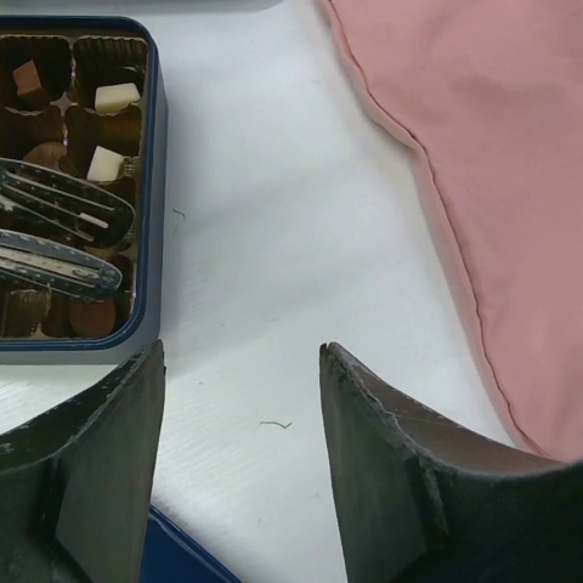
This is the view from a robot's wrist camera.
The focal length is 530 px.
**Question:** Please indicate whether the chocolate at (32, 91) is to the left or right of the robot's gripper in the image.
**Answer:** left

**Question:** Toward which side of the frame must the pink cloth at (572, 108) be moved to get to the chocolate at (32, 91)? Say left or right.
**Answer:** left

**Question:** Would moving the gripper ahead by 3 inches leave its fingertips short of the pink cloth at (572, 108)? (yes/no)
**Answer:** yes

